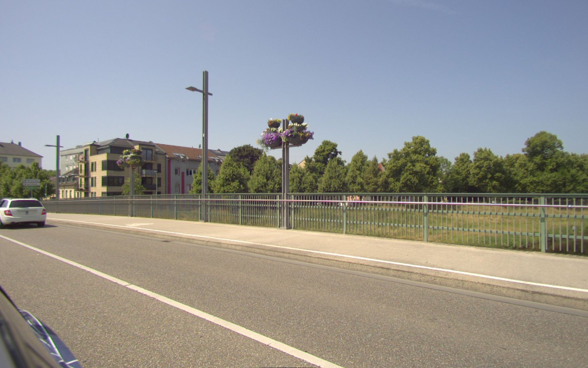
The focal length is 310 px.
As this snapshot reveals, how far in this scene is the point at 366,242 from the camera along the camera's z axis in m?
45.2

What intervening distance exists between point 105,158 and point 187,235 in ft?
166

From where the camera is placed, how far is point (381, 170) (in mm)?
68551

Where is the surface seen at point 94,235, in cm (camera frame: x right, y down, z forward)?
(-767, 202, 1199)

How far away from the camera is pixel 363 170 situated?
73604 mm

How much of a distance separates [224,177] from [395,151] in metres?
40.9

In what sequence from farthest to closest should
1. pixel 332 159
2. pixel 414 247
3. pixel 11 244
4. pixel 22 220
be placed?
1. pixel 332 159
2. pixel 414 247
3. pixel 22 220
4. pixel 11 244

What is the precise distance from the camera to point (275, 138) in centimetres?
1121

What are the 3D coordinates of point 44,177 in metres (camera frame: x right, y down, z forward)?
(-34.84, -0.71, 43.47)

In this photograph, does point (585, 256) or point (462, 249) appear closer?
point (585, 256)

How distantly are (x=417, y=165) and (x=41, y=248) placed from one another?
226 feet

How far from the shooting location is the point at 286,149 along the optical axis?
37.2 ft

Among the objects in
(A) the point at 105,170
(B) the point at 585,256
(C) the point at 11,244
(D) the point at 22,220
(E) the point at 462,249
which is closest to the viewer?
(B) the point at 585,256

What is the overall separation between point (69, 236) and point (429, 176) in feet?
239

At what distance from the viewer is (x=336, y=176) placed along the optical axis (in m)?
56.6

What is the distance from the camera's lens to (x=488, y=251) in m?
39.5

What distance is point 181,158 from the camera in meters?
63.0

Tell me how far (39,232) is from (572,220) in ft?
59.9

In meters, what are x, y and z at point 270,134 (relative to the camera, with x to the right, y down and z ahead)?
(-0.69, -1.76, 11.32)

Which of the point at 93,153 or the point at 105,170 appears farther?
the point at 93,153

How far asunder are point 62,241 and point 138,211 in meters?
8.03

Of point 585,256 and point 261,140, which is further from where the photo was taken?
point 261,140

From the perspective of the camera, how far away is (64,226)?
53.7 ft
